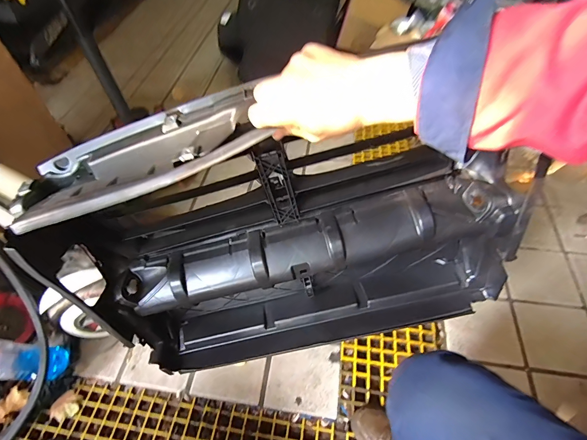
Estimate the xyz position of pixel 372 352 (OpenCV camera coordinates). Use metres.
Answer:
(0.230, 0.393, 0.958)

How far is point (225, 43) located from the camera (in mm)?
1962

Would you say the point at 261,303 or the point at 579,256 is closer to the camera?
the point at 261,303

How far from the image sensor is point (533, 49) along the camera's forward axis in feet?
0.86

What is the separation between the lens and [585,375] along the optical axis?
2.968 feet

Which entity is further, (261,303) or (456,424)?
(261,303)

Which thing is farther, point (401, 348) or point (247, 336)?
point (401, 348)

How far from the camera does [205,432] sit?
836 mm

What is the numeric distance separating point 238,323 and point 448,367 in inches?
22.06

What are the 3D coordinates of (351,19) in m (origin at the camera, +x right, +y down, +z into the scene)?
(0.298, -1.044, 1.833)

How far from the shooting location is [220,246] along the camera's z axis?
0.66 metres

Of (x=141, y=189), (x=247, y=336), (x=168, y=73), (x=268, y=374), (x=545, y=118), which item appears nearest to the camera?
(x=545, y=118)

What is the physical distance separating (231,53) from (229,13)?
0.36 m

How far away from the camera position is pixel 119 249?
0.67 meters

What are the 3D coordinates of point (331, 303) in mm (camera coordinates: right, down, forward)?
(91, 207, 801)

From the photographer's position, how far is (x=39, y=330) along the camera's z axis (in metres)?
0.81

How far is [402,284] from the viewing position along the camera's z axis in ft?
2.79

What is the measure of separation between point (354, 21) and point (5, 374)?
6.781ft

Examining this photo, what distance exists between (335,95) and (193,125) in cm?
24.1

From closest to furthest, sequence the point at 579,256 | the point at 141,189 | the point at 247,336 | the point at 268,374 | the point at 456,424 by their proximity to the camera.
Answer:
the point at 456,424 → the point at 141,189 → the point at 247,336 → the point at 268,374 → the point at 579,256

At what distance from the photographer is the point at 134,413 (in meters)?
0.87

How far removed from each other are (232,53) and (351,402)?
184.7 cm

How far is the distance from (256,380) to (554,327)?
899 mm
